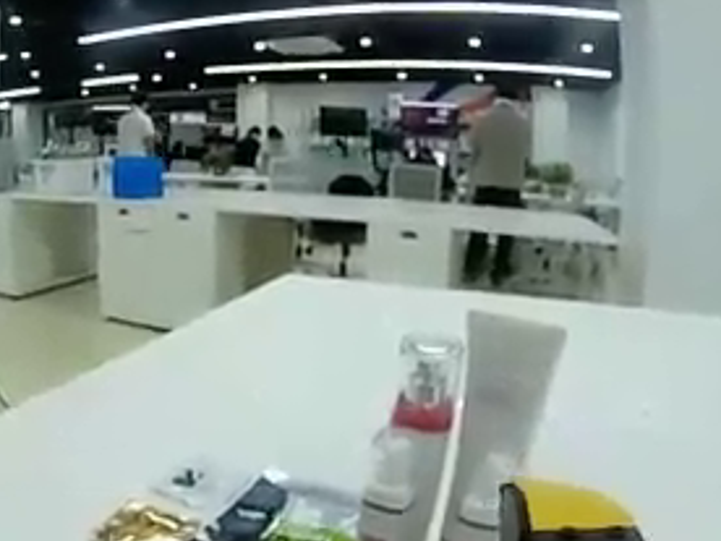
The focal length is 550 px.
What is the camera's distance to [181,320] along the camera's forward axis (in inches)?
111.58

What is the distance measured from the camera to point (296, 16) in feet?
16.700

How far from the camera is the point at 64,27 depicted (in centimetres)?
455.8

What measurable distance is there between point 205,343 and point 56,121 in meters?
4.981

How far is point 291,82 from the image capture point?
5298mm

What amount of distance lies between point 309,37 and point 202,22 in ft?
3.551

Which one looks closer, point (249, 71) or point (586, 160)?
point (249, 71)

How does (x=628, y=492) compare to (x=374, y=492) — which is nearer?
(x=374, y=492)

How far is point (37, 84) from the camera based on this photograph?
4.576 metres

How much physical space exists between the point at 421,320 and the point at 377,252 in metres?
1.554

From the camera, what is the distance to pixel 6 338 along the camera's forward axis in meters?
2.449

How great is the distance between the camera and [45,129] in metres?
4.618

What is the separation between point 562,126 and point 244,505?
20.743 feet

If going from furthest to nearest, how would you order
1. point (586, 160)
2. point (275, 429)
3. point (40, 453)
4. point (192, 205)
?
point (586, 160)
point (192, 205)
point (275, 429)
point (40, 453)

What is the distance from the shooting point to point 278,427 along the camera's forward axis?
542 mm

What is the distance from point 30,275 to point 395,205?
246.2cm

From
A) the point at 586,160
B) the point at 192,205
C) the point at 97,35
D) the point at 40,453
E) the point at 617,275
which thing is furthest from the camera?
the point at 586,160

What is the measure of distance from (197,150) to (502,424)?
5123 millimetres

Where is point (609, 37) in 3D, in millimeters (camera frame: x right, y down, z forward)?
(3040, -2520, 5506)

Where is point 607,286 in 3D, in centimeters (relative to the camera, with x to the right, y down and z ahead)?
(143.6, 9.6, 294.9)

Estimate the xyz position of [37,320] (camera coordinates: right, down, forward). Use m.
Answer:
(-1.853, 0.308, 2.809)

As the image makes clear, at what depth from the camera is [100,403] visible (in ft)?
1.776

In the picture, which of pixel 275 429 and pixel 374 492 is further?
pixel 275 429
